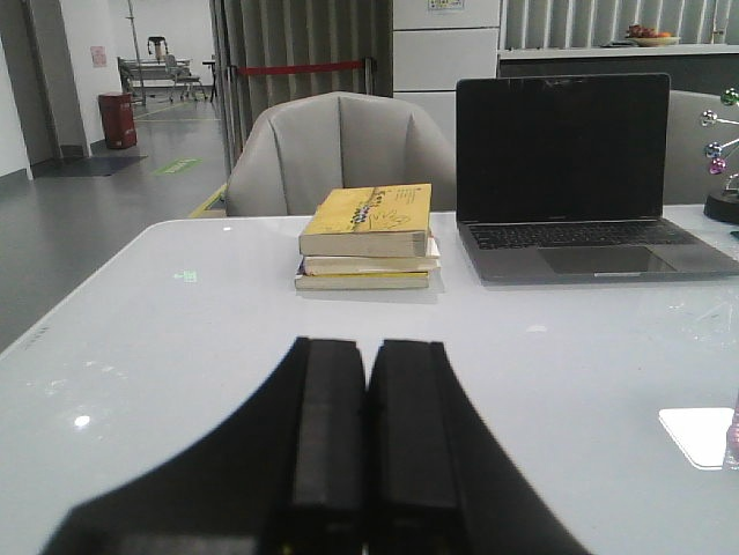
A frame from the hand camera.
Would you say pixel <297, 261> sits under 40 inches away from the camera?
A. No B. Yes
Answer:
B.
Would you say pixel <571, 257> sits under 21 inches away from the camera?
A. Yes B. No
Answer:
B.
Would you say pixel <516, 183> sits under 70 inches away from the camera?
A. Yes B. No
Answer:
A.
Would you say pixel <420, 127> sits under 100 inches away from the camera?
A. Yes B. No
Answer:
A.
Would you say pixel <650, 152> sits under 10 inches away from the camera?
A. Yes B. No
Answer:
B.
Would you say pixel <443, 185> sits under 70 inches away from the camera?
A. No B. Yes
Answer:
B.
